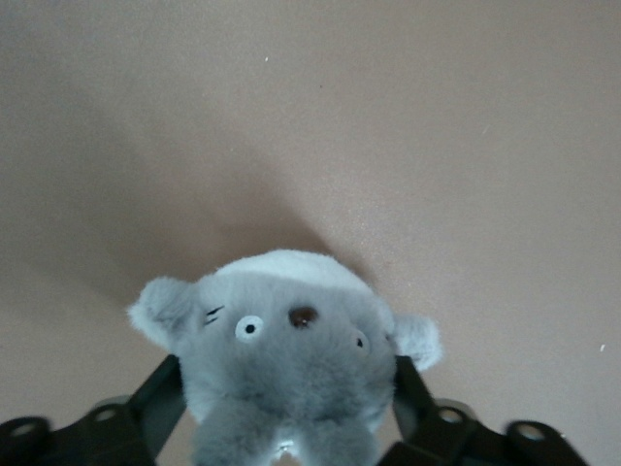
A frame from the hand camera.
Input: From where the camera is, is the spot at (214, 264) the more distant one compared to the spot at (30, 424)?
Output: Yep.
Input: Along the viewing direction, how far away is the spot at (387, 95)?
Output: 17 centimeters.
Input: What is the distance between the camera and the grey plush toy near (291, 359)?
Output: 12 centimeters.
